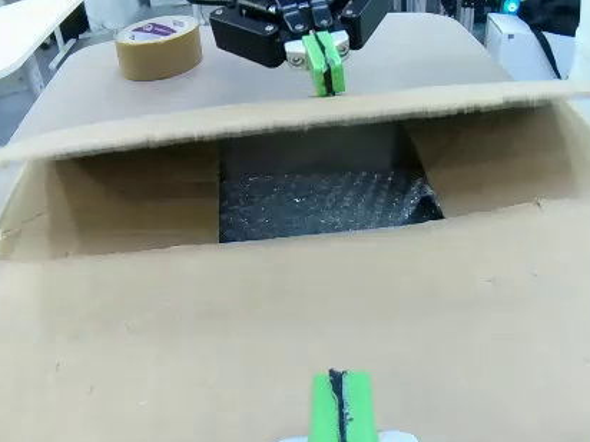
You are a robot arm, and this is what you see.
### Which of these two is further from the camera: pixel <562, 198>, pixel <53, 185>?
Pixel <53, 185>.

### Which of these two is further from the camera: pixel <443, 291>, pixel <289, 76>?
Pixel <289, 76>.

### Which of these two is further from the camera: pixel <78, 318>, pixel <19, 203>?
Pixel <19, 203>.

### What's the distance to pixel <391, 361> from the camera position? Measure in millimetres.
Around 173 millimeters.

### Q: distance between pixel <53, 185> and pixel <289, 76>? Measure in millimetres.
Around 369 millimeters.

